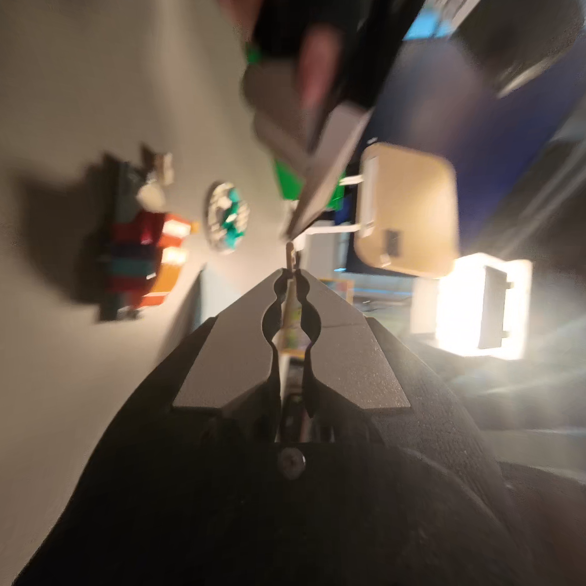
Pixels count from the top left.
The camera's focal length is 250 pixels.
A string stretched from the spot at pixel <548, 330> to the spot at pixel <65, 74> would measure 3.328 m.
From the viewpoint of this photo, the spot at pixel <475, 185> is 1.522 m away.
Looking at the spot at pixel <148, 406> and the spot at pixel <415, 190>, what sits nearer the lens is the spot at pixel <148, 406>.
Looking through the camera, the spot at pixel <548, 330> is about 2.289 m away.
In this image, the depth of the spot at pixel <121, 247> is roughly 0.114 m.
